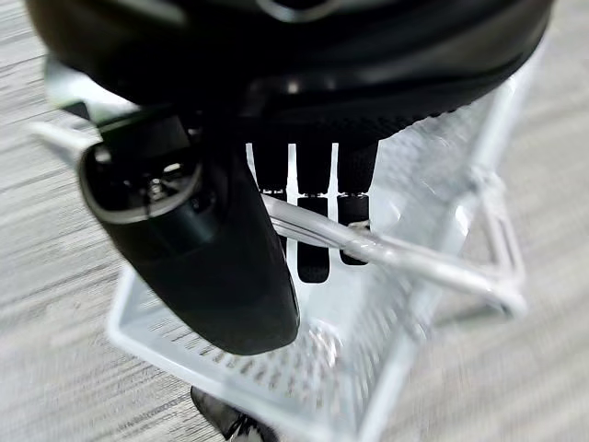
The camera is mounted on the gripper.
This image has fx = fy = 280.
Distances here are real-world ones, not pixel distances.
Q: Please compute the straight-line distance between the point at <99, 357> and the point at <533, 28>. Reply in plain English.
A: The point at <99, 357> and the point at <533, 28> sit about 0.753 m from each other.
Q: Which is the more distant of the point at <100, 257> and the point at <472, 412>? Reply in plain English.
A: Depth comparison of the point at <100, 257> and the point at <472, 412>: the farther is the point at <100, 257>.
Q: For my depth test, please say which of the point at <430, 386> and the point at <239, 286> is the farther object. Reply in plain English.
A: Comparing how far the point at <430, 386> and the point at <239, 286> are from the camera, the farther is the point at <430, 386>.
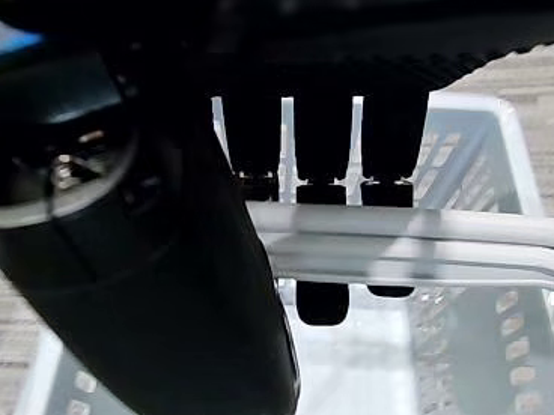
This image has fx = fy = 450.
Q: Please compute the straight-line distance between the point at <202, 369> and the point at <241, 336>. Reply in plain English.
A: The point at <202, 369> and the point at <241, 336> sit about 0.008 m from each other.
Q: Which is the more distant of the point at <449, 224> and the point at <54, 278>? Reply in plain English.
A: Depth comparison of the point at <449, 224> and the point at <54, 278>: the farther is the point at <449, 224>.
Q: For my depth test, please say which of the point at <157, 302> and the point at <548, 336> is the farther object. Reply in plain English.
A: Comparing how far the point at <157, 302> and the point at <548, 336> are from the camera, the farther is the point at <548, 336>.
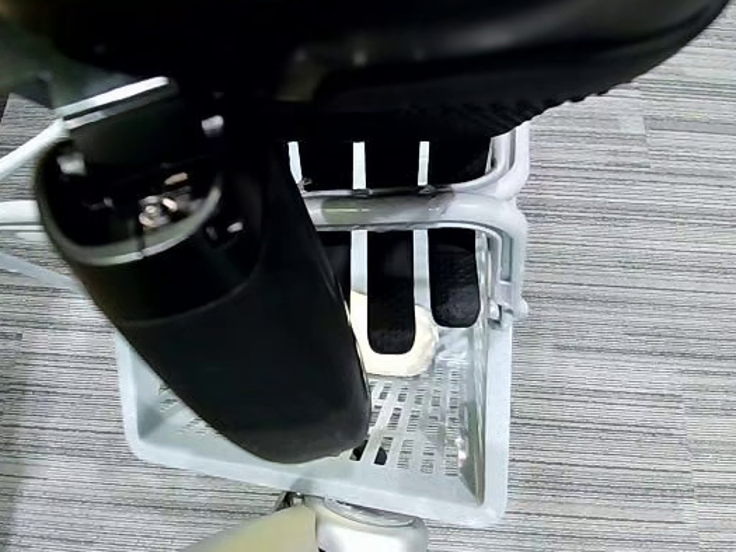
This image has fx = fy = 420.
Q: Please compute the straight-line distance between the point at <588, 505> and the point at <9, 391>. Reply in plain English.
A: The point at <588, 505> and the point at <9, 391> sit about 0.845 m from each other.
Q: Which is the more distant of the point at <355, 489> and the point at <338, 306>? Reply in plain English.
A: Depth comparison of the point at <355, 489> and the point at <338, 306>: the farther is the point at <355, 489>.
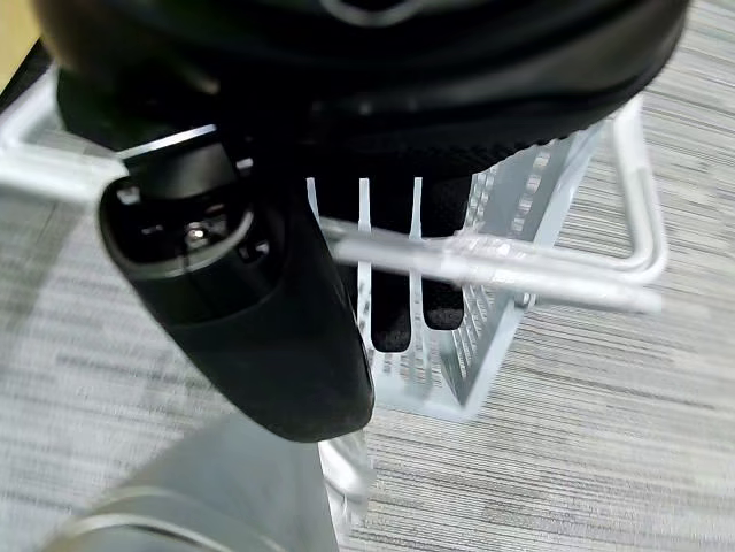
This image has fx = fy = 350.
Q: Please compute the straight-line distance between the point at <419, 160> and the point at <380, 145>. Reply in plain English.
A: The point at <419, 160> and the point at <380, 145> sit about 0.015 m from each other.
Q: Which is the more distant of the point at <380, 145> and the point at <713, 512>? Reply in plain English.
A: Depth comparison of the point at <380, 145> and the point at <713, 512>: the farther is the point at <713, 512>.
